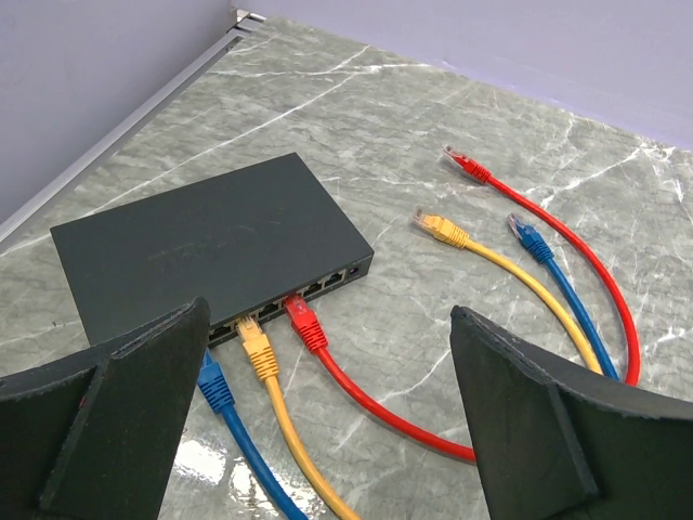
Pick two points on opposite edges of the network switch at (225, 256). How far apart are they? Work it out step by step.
Physical span: about 15.8 cm
Opposite edges: (76, 304), (348, 218)
Apparent span = sqrt((348 - 76)^2 + (304 - 218)^2) = 285 px
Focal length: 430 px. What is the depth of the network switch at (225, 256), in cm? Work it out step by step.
Distance from the camera = focal length * physical span / apparent span = 430 * 15.8 / 285 = 23.8 cm
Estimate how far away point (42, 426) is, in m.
0.07
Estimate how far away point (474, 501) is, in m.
0.21
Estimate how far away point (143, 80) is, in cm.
38.0
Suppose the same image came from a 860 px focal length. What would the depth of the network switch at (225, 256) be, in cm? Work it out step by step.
Distance from the camera = focal length * physical span / apparent span = 860 * 15.8 / 285 = 47.7 cm
